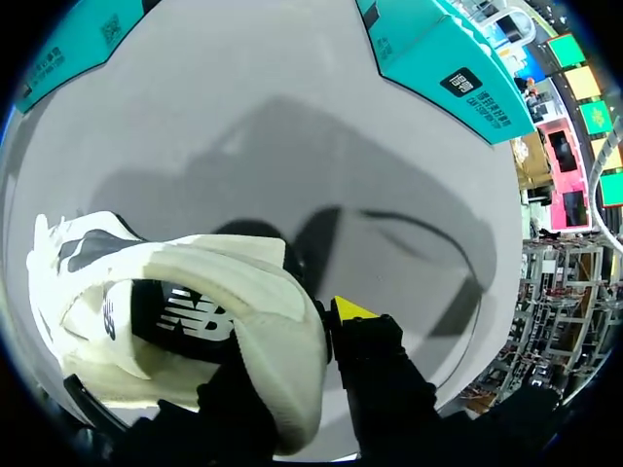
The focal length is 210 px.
Question: Camera-wise, the surface at <189, 224> or the surface at <315, 244>, which is closer? Return JSON.
Answer: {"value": "surface at <189, 224>"}

Question: Camera-wise, the surface at <493, 229> or the surface at <162, 213>, which is closer? Return JSON.
Answer: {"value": "surface at <162, 213>"}

Question: What depth would a depth sensor at the camera report for the surface at <194, 156>? [mm] Return JSON.
Answer: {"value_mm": 147}

